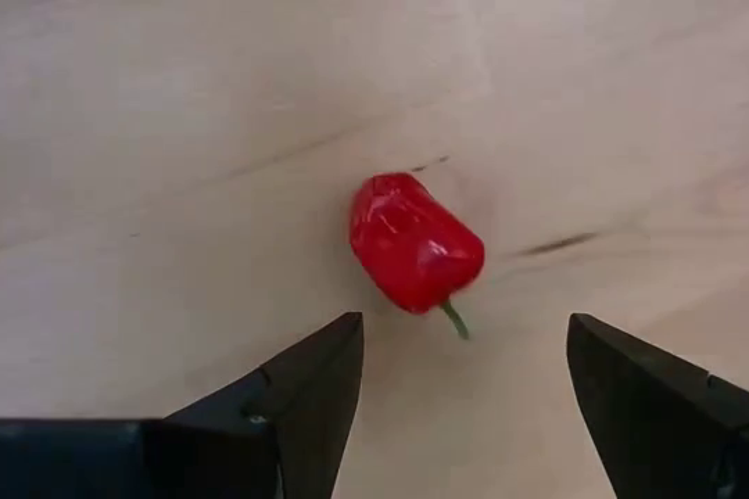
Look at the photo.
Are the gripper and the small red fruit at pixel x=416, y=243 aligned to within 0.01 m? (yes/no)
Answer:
no
